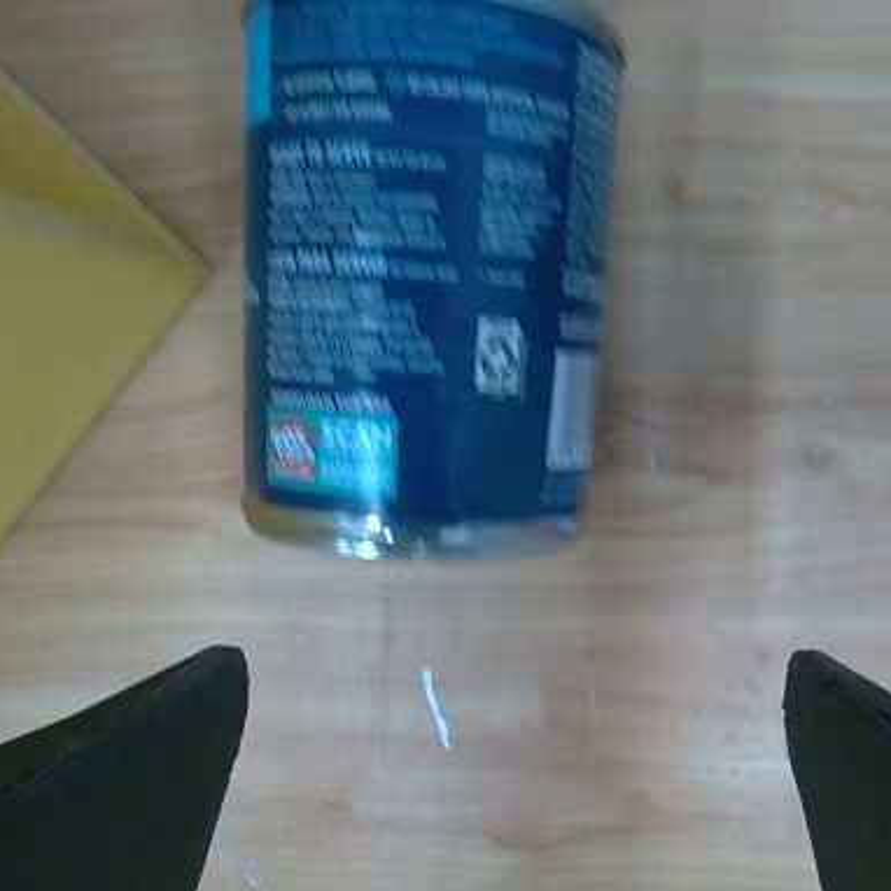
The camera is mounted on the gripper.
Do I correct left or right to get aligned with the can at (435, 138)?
It's left for the can at (435, 138).
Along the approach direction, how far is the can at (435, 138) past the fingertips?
Something like 8.9 cm.
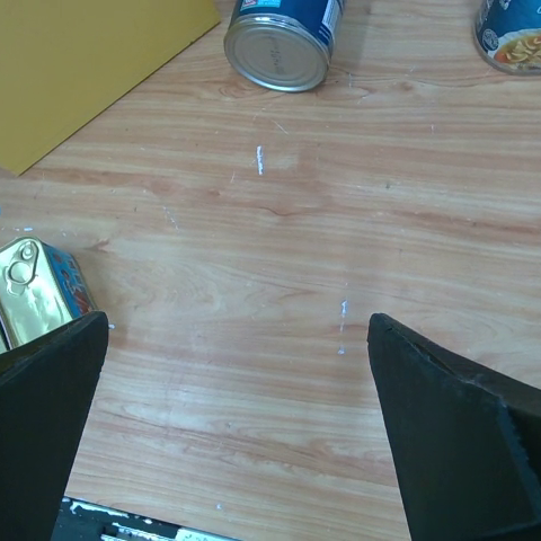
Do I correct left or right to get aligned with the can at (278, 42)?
It's right for the can at (278, 42).
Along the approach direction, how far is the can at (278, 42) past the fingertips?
Something like 25.2 cm.
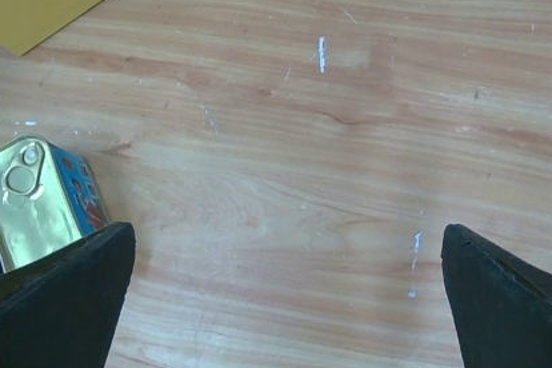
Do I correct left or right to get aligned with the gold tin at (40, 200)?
It's left for the gold tin at (40, 200).
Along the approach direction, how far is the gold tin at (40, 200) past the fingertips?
Something like 10.8 cm.
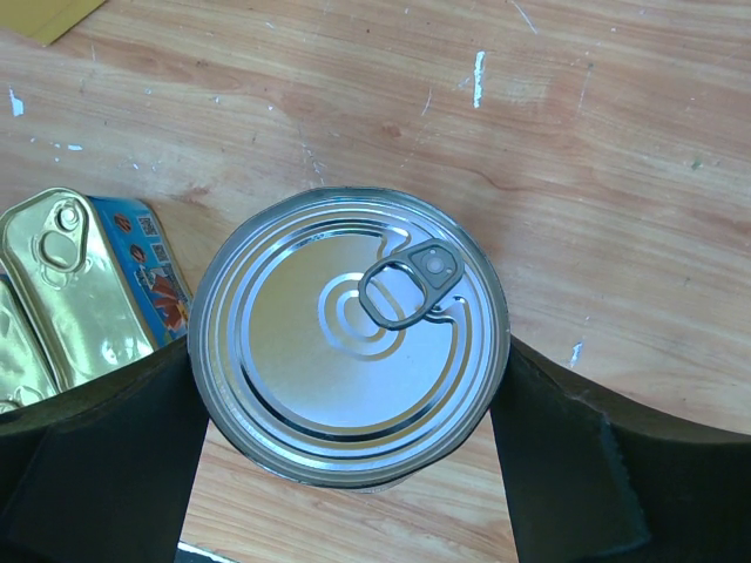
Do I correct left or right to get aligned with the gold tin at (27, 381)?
It's left for the gold tin at (27, 381).
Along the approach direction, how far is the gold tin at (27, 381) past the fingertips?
Something like 2.2 cm.
